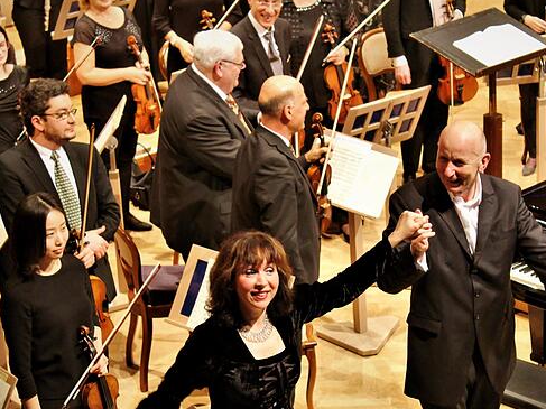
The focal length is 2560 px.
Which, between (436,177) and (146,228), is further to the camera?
(146,228)

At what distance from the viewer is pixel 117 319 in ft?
39.3

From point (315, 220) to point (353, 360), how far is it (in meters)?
2.08

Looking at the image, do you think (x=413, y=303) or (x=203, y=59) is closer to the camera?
(x=413, y=303)

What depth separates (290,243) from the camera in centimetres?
906

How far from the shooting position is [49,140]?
9.47m

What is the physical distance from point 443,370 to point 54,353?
125cm

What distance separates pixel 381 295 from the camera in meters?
12.5

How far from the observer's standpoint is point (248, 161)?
29.9 ft

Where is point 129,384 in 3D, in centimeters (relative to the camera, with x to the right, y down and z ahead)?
(-62, 78, 1107)

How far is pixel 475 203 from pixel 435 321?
0.39m

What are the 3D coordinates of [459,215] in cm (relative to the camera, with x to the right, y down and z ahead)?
(59, 4, 806)

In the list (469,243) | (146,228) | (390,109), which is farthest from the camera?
(146,228)

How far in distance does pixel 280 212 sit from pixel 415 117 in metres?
3.01

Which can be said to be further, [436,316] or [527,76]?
[527,76]

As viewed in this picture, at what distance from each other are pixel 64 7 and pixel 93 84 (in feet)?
4.95

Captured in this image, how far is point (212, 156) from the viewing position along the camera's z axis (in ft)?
33.2

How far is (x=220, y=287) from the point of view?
22.6ft

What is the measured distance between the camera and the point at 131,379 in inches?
439

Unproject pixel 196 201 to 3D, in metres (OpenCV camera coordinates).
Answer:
(-0.31, -0.01, 10.36)

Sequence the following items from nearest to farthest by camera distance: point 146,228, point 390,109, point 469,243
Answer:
1. point 469,243
2. point 390,109
3. point 146,228

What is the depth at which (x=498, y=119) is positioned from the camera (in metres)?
10.9

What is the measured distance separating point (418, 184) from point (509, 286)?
17.2 inches
